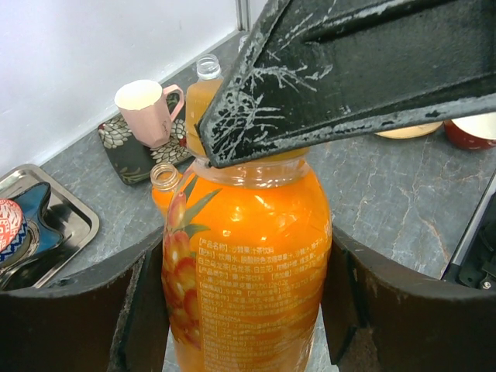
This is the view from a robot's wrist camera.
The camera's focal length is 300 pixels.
| end effector tip to the orange bottle at <246, 234> distance | 6.3 centimeters. |
